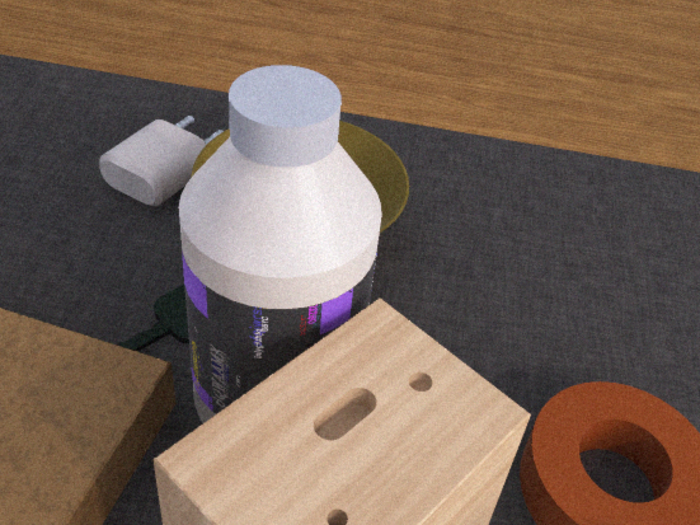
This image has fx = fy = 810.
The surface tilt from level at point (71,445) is 0°.
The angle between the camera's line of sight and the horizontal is 45°.
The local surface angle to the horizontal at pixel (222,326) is 90°.
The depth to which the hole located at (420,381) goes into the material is 0.4 cm.
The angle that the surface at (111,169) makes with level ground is 89°.
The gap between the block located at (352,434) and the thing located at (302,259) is 0.4 cm.
